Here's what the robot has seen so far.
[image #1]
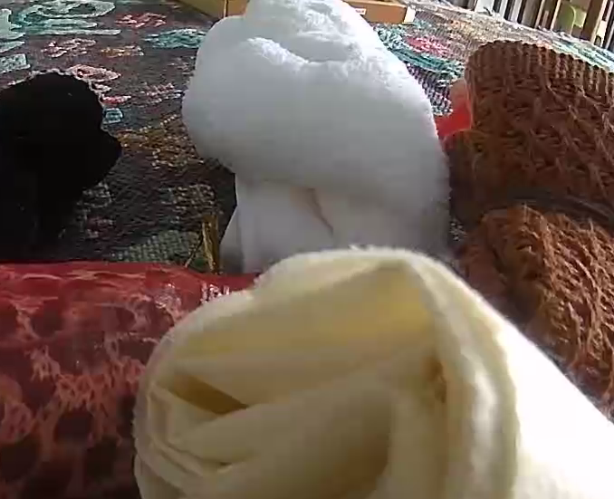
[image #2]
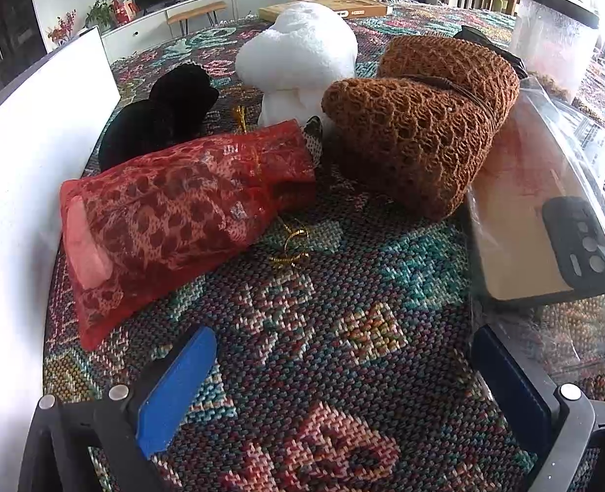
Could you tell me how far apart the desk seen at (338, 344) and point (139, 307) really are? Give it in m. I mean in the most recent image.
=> Approx. 0.086 meters.
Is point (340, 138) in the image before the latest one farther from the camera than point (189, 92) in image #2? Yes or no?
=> No.
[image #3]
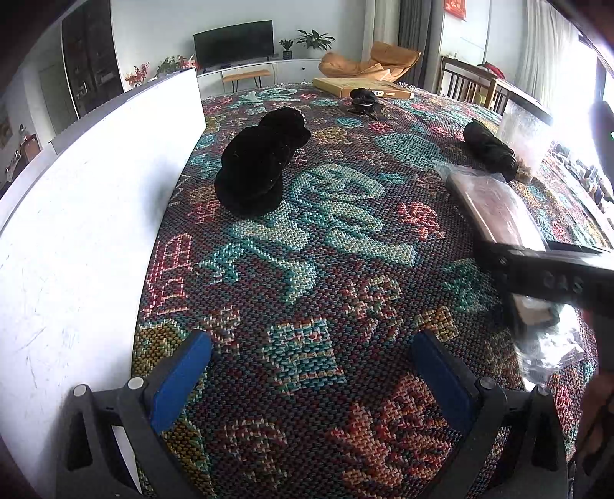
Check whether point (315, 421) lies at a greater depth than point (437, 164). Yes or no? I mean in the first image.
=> No.
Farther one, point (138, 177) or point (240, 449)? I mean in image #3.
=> Point (138, 177).
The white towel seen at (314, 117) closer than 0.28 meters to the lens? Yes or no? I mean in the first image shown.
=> Yes.
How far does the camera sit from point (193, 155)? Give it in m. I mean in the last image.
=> Approx. 0.226 meters.
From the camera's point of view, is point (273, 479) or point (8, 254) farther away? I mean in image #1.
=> Point (8, 254).
